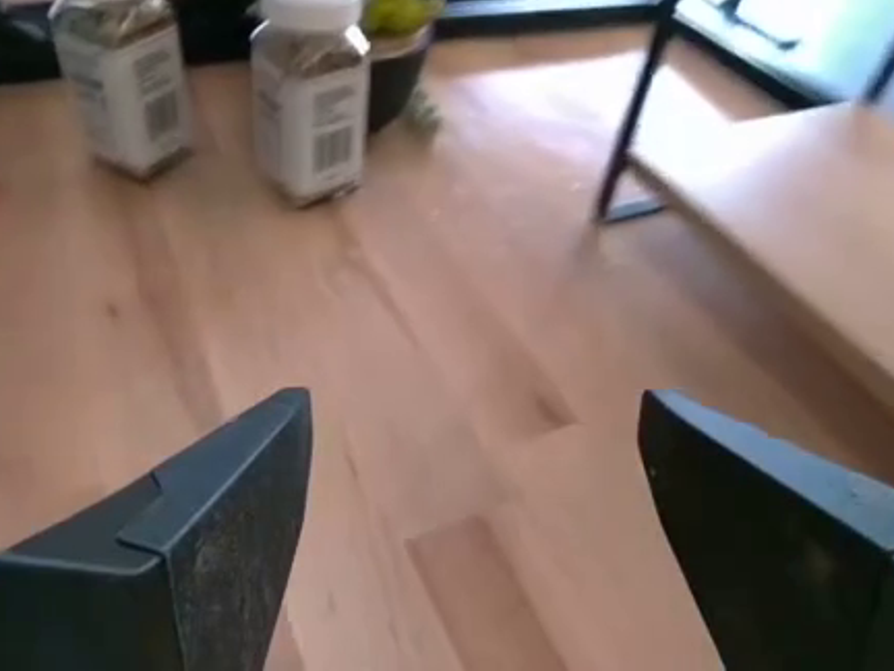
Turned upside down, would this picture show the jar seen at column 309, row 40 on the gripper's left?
No
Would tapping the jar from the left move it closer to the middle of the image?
Yes
